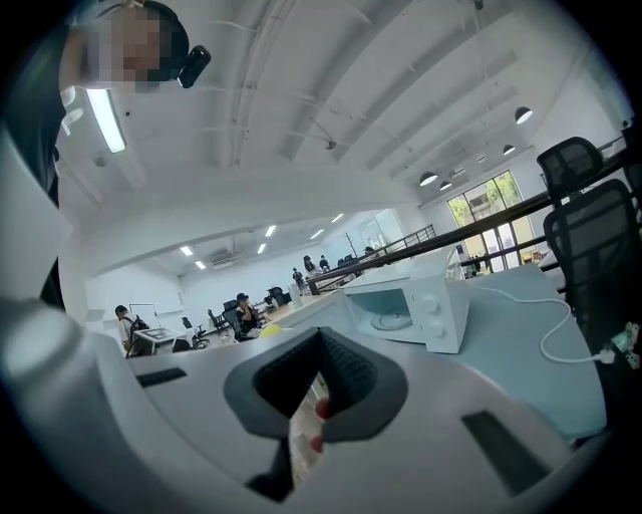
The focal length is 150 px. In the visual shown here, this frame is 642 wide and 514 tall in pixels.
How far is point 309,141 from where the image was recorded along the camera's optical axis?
112.29 inches

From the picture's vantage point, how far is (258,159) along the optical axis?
9.082ft

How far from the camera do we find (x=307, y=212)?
3184 millimetres

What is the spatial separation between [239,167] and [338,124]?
7.438 ft

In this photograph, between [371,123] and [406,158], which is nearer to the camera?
[371,123]

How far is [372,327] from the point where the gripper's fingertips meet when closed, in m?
0.601

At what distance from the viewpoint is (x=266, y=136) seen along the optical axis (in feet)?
7.596

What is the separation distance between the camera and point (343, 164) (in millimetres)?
4089

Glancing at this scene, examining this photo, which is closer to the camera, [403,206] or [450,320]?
[450,320]

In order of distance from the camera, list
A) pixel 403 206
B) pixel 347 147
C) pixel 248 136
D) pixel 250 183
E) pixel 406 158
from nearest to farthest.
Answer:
1. pixel 248 136
2. pixel 250 183
3. pixel 347 147
4. pixel 406 158
5. pixel 403 206

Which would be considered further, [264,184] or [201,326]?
[201,326]

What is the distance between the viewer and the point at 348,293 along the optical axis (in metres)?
0.636

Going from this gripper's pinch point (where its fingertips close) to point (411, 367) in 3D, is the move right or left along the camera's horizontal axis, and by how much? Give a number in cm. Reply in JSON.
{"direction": "right", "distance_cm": 26.6}

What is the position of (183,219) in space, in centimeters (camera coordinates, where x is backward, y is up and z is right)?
(-190.0, 55.2, -222.0)

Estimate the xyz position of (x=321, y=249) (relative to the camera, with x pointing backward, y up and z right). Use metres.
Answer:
(-5.625, 0.164, -0.016)

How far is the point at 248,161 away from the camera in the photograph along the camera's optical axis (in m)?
2.648

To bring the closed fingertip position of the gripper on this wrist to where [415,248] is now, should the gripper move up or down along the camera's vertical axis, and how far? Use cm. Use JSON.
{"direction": "up", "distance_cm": 9.2}

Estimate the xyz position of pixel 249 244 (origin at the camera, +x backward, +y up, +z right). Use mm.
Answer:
(-5238, 344, -2656)

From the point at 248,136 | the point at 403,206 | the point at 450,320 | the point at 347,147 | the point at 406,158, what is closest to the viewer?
the point at 450,320

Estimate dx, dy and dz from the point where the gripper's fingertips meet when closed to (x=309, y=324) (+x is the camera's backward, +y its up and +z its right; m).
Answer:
(-0.450, -0.222, -0.041)

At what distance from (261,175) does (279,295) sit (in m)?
2.428

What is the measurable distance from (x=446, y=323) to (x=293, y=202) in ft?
10.397

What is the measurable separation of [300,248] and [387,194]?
3797 millimetres

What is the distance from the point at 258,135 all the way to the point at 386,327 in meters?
3.255

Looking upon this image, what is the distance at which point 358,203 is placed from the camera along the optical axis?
4091 millimetres

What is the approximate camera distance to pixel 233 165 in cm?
235.7

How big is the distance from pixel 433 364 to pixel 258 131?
3365 mm
